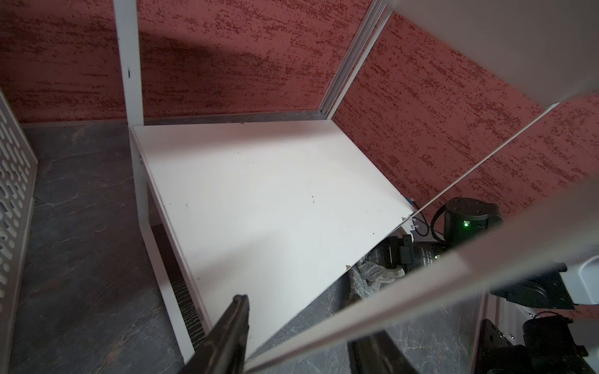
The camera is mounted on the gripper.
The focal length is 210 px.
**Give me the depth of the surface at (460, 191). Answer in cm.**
63.2 cm.

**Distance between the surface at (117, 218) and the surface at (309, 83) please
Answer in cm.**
64.2 cm.

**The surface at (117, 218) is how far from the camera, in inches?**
11.7 in.

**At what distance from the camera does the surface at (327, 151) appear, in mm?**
313 mm.

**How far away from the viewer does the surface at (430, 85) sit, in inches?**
24.3 in.

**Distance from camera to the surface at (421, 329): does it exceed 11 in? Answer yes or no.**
Yes.

